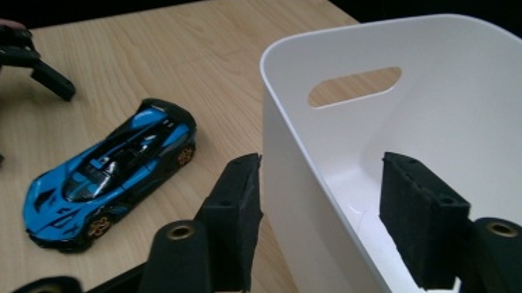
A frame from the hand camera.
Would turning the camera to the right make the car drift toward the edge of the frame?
yes

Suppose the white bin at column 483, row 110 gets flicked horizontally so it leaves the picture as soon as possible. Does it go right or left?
right

